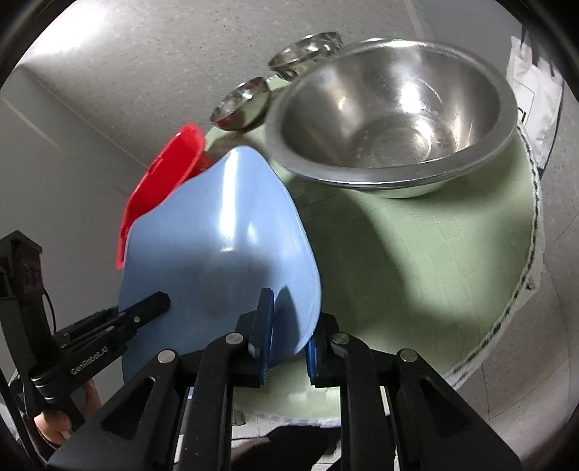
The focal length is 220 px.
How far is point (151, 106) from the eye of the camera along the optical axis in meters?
1.01

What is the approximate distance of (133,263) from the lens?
7.47 inches

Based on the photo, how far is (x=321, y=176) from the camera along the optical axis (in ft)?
0.42

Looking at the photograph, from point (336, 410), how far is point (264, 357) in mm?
106

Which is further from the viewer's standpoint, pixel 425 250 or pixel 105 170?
pixel 105 170

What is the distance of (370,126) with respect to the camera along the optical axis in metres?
0.21

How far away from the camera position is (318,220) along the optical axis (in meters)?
0.20

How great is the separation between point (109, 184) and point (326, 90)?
4.215ft

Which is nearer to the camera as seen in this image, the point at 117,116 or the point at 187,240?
the point at 187,240

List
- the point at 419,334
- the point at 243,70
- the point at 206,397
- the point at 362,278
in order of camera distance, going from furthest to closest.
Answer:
1. the point at 243,70
2. the point at 362,278
3. the point at 419,334
4. the point at 206,397

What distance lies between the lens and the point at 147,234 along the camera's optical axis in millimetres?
203

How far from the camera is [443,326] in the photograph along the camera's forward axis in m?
0.11

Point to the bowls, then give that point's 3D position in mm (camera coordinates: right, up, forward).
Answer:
(394, 123), at (122, 128, 196)

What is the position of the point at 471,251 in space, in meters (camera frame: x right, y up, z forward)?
(0.138, -0.007, 0.120)

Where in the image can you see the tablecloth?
(434, 254)

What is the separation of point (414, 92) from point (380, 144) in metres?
0.08

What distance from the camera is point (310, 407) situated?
0.444 feet

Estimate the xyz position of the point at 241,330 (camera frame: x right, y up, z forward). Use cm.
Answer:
(-1.7, -3.6, 8.5)

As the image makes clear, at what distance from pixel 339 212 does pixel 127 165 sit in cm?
150.8
